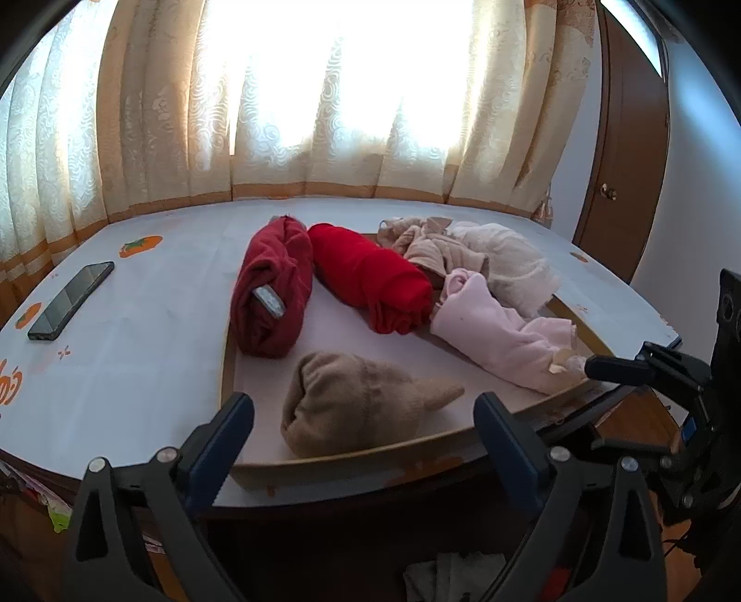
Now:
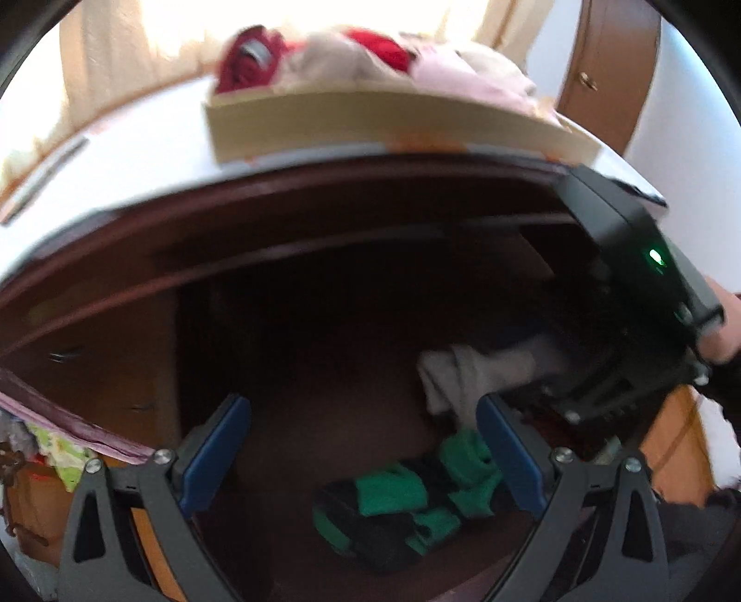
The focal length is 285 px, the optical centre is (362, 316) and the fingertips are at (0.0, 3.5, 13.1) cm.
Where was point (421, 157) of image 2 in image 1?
[420, 481]
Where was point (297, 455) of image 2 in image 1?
out of view
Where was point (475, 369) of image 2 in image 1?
[450, 577]
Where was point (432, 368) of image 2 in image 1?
[414, 575]
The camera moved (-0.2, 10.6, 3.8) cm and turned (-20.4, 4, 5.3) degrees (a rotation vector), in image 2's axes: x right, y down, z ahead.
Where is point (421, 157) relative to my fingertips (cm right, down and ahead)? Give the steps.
In image 1: (420, 481)
Lens distortion: too large to triangulate
Depth ≈ 11.4 cm
Right of the camera ≈ 2.7 cm
Down from the camera ≈ -7.3 cm
From the fingertips = (right, down, depth) − fingertips = (2.7, -7.3, 11.4) − (0.0, 3.5, 13.1) = (2.7, -10.8, -1.7) cm
Would the fingertips close on that exact spot? no
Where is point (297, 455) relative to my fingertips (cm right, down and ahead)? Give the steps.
In image 1: out of view, so can't triangulate
Depth ≈ 17.0 cm
Right of the camera ≈ -4.4 cm
Down from the camera ≈ 9.3 cm
From the fingertips = (right, down, depth) − fingertips = (-4.4, 9.3, 17.0) − (0.0, 3.5, 13.1) = (-4.4, 5.8, 3.9) cm
Would the fingertips close on that exact spot? no
